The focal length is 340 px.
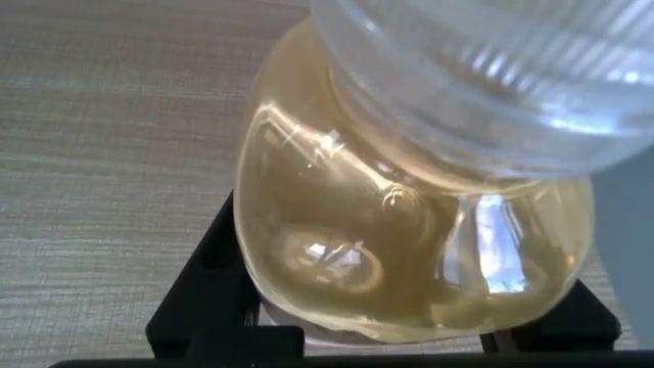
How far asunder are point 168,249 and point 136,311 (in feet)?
0.101

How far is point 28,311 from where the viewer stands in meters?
0.144

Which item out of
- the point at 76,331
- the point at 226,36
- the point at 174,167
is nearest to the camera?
the point at 76,331

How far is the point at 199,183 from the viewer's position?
0.615ft

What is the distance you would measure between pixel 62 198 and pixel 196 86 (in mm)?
101

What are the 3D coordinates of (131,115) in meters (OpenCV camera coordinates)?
(-0.117, -0.041, 0.199)

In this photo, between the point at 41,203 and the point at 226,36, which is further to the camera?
the point at 226,36

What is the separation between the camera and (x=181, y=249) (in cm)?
16.9

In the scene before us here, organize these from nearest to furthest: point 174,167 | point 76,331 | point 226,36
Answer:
point 76,331 → point 174,167 → point 226,36

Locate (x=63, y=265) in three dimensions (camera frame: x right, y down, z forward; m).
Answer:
(-0.123, 0.039, 0.154)

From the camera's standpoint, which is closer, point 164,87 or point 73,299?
point 73,299

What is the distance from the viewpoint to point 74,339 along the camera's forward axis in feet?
0.468

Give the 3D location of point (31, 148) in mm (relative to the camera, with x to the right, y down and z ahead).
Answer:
(-159, -19, 176)

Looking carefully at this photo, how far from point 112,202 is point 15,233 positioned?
0.042 meters

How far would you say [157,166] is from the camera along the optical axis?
0.612 feet

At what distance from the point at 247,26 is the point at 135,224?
171mm

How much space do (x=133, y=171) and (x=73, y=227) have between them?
40mm

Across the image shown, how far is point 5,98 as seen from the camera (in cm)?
18.7

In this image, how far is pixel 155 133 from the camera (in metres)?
0.196

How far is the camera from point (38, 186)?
168mm

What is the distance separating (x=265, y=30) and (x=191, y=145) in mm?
119

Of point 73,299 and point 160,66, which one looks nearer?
point 73,299

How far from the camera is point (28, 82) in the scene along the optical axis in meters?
0.194
